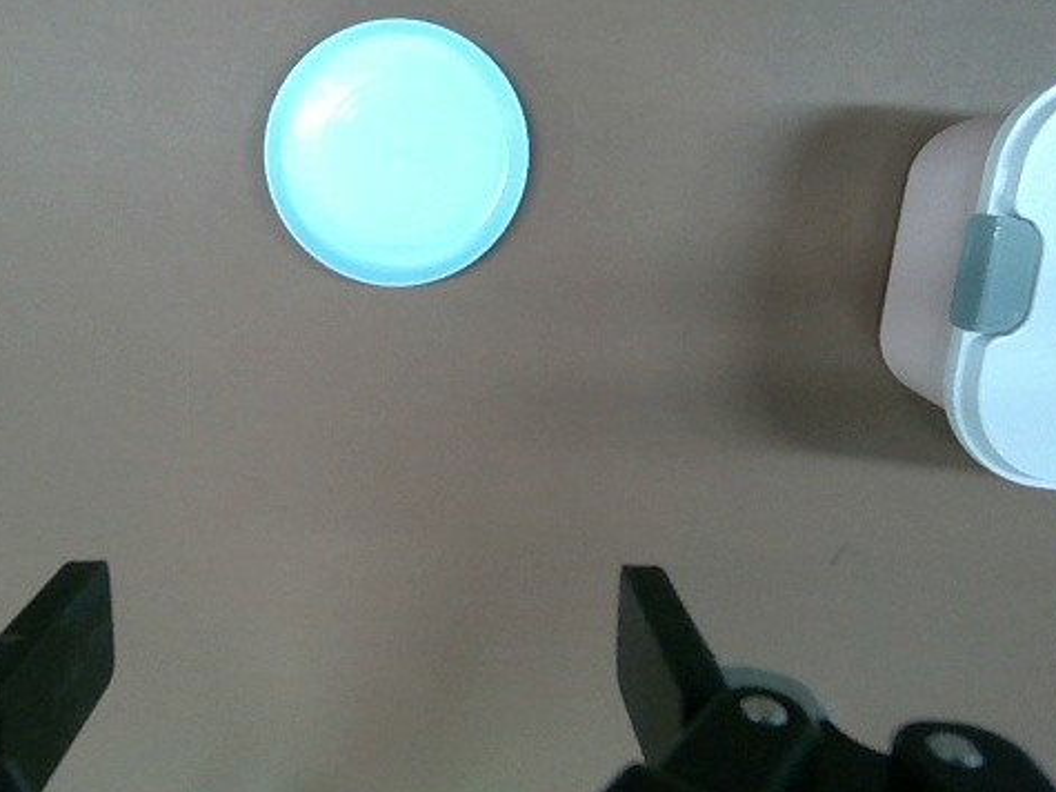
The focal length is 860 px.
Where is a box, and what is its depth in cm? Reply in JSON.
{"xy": [1032, 290], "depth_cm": 47.0}
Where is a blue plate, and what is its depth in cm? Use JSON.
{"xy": [396, 152], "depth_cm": 61.6}
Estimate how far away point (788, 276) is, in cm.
63.0
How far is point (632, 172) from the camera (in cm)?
62.2
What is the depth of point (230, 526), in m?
0.666
